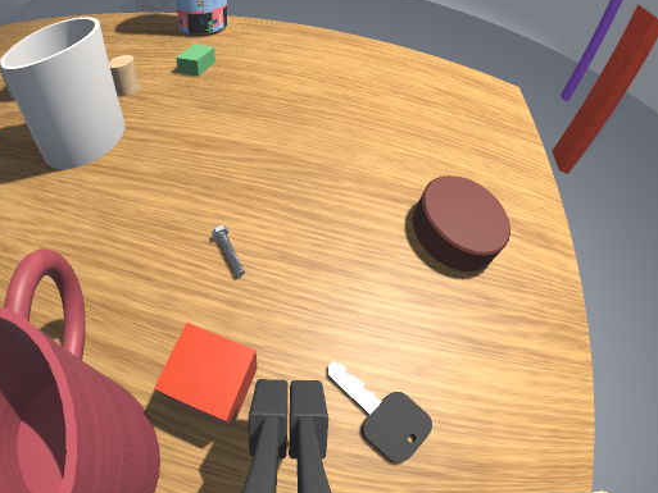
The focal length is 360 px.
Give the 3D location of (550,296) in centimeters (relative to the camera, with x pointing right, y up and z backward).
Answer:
(14.1, -3.1, -20.0)

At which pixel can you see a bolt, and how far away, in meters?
(228, 249), 0.177 meters

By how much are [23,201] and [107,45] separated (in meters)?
0.23

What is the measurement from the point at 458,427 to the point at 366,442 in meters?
0.05

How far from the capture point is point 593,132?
1641mm

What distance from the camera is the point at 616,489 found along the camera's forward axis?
0.91 metres

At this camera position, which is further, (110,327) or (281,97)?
(281,97)

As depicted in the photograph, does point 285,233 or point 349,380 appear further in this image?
point 285,233

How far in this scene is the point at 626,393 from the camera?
1.16 m

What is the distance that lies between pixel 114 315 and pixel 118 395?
0.187 ft

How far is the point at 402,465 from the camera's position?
0.14 m

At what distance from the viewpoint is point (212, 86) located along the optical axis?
26.5cm

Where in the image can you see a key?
(386, 418)

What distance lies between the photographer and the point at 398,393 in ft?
0.50

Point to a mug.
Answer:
(19, 429)

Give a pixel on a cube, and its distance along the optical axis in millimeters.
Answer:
(208, 374), 120 millimeters

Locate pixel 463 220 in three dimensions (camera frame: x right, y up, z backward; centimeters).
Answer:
(7.5, 1.4, -19.4)

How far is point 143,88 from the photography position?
0.836 feet

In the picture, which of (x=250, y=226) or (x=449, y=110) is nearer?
(x=250, y=226)

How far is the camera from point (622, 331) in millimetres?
1341

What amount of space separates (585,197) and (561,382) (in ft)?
7.32
